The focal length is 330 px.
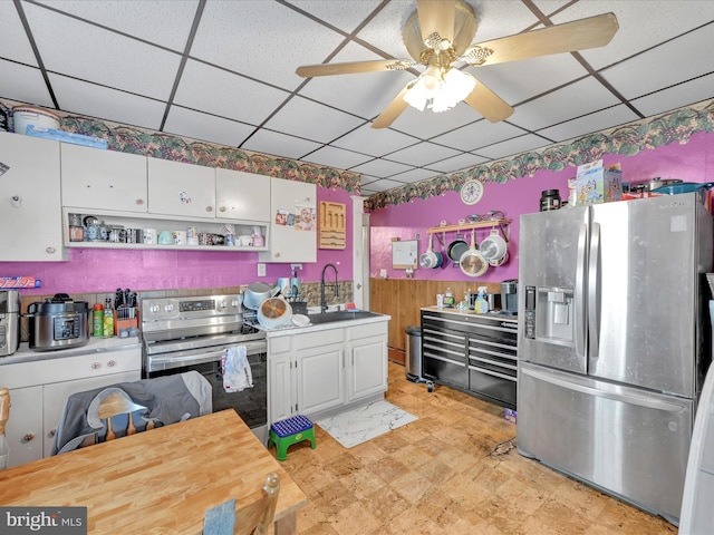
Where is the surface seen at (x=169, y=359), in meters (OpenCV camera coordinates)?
(-1.23, 0.60, 2.19)

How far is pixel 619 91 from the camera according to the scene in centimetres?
217

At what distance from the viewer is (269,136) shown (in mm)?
2893

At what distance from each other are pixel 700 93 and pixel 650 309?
151 centimetres

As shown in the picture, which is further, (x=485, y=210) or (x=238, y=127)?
(x=485, y=210)

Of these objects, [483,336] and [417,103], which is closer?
[417,103]

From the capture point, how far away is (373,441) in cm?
266

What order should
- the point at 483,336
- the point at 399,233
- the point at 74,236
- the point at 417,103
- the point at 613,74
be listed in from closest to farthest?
the point at 417,103 → the point at 613,74 → the point at 74,236 → the point at 483,336 → the point at 399,233

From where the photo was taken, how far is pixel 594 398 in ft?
6.82

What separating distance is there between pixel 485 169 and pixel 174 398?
3.55m

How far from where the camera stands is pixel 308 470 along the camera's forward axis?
7.56 ft

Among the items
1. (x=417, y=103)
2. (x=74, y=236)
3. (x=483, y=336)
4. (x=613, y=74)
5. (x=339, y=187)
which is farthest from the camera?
(x=339, y=187)

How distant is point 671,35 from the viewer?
162cm

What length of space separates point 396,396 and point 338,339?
1055 mm

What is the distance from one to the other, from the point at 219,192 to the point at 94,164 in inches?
33.1

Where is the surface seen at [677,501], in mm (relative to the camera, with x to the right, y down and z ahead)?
(1722, 1255, 1795)

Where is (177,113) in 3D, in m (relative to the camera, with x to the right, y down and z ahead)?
(-1.31, -1.13, 2.45)

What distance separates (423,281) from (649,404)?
270 cm

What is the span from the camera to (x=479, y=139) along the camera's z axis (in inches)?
117

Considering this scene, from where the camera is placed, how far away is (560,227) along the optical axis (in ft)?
7.36

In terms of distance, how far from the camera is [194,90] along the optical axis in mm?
2129

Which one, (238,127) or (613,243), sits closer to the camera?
(613,243)

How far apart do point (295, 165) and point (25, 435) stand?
2.95 metres
